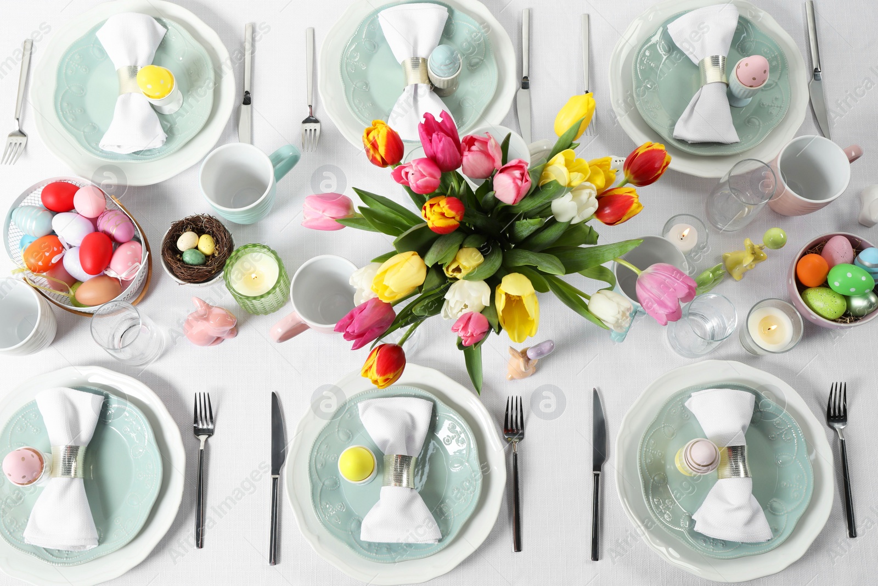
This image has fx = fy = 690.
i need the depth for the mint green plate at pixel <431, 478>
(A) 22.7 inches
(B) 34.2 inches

(B)

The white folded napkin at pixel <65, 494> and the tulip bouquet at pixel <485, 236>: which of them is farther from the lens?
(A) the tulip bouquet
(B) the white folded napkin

(B)

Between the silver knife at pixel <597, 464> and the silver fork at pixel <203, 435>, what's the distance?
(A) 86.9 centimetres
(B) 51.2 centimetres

(B)

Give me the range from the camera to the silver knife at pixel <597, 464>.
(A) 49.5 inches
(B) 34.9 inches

(B)

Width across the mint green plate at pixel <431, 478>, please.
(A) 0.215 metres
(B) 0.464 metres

(A)

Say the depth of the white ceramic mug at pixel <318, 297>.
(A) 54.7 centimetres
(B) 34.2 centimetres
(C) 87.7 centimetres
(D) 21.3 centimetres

(C)

